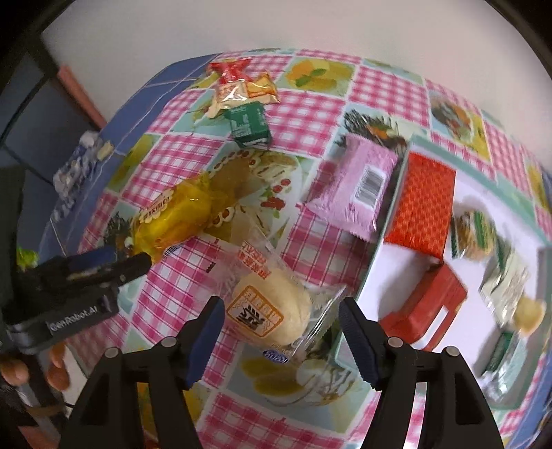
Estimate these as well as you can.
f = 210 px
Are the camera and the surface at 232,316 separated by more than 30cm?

No.

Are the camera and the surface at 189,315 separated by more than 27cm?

No.

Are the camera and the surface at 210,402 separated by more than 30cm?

No.

